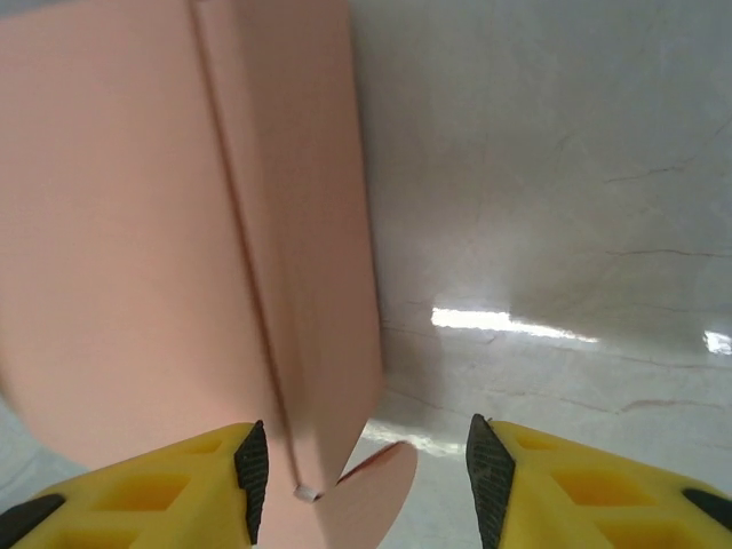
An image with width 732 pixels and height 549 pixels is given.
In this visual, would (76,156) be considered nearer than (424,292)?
Yes

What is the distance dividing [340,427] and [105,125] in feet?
0.275

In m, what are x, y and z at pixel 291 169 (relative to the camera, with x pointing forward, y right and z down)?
(0.085, -0.013, -0.020)

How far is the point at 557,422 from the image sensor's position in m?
0.118

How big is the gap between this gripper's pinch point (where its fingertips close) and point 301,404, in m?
0.017

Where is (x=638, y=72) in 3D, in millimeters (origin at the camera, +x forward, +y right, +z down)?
(80, 50, -37)

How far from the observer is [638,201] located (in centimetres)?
8.9

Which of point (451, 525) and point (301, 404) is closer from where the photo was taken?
point (301, 404)

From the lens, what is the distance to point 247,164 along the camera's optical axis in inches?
3.05

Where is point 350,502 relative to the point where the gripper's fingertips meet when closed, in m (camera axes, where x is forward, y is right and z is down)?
(0.024, -0.004, 0.024)

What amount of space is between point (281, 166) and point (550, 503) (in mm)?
68

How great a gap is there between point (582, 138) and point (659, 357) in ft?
0.171

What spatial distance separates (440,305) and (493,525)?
5.4 centimetres

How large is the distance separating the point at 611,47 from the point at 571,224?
0.034 m

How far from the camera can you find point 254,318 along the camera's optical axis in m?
0.090

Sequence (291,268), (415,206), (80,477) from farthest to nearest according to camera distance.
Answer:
(415,206)
(291,268)
(80,477)

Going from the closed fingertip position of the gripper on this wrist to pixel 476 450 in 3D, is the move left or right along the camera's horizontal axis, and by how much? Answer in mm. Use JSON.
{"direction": "right", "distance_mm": 21}

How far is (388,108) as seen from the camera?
10.2 centimetres

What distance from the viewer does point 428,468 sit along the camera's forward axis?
0.479 ft

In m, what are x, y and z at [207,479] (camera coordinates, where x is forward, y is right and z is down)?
(0.067, -0.023, 0.030)

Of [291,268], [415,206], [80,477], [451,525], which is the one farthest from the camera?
[451,525]

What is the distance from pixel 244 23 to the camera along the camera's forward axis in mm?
71

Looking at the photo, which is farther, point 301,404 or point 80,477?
point 301,404

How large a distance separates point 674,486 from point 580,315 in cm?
4.6

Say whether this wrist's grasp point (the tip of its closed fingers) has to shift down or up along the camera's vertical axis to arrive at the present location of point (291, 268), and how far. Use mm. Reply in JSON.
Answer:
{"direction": "up", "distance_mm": 37}

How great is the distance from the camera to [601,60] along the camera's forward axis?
0.081 metres

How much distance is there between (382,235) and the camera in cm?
11.6
